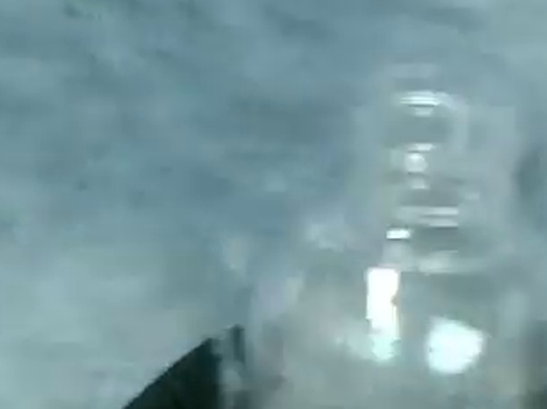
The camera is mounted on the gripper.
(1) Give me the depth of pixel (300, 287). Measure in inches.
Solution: Its depth is about 4.6 inches.
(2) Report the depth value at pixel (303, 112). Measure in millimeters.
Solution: About 113 millimeters from the camera.
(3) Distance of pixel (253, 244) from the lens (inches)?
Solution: The depth is 4.9 inches.
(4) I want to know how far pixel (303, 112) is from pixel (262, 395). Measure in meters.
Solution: About 0.041 meters apart.
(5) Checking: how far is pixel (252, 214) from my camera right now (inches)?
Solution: About 4.8 inches from the camera.
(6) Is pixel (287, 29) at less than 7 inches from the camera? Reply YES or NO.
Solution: YES
